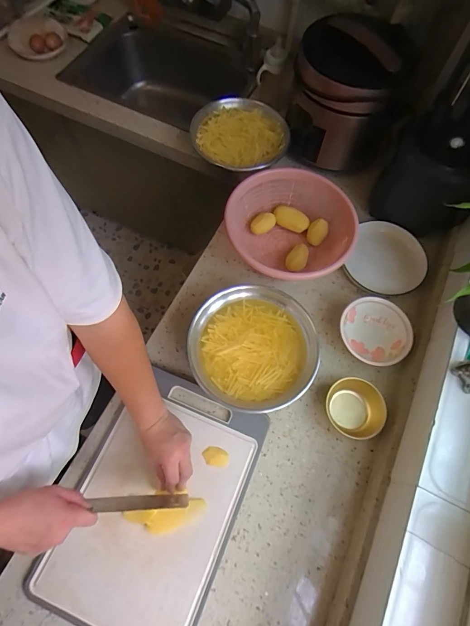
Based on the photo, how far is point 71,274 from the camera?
13.93 inches

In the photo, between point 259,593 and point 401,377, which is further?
point 401,377

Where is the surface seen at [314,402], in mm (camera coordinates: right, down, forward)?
(165, 185, 718)

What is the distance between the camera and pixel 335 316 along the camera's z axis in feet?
2.594

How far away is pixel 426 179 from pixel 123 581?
1.001m

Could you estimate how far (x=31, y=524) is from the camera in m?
0.458

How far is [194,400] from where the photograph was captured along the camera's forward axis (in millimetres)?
702

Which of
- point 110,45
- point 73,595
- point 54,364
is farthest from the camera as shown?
point 110,45

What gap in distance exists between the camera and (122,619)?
56.3 cm

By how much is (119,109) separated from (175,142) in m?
0.192

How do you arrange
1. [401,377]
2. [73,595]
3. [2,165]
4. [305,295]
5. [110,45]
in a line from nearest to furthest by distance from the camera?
[2,165] → [73,595] → [401,377] → [305,295] → [110,45]

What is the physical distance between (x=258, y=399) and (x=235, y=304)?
20.5 centimetres

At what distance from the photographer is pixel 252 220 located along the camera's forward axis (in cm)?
83.7

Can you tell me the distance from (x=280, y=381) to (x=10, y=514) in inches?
18.16

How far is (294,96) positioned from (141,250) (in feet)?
3.457

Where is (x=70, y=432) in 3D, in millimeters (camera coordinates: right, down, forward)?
(-279, 203, 589)

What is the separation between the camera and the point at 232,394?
0.663m

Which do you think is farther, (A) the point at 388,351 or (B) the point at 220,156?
(B) the point at 220,156

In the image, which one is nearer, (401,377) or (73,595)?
(73,595)

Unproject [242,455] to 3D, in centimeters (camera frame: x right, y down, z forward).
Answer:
(1.4, 27.1, 66.0)

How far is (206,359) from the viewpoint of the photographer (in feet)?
2.259

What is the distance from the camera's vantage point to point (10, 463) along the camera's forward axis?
15.84 inches

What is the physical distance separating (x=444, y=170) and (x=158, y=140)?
2.369 ft
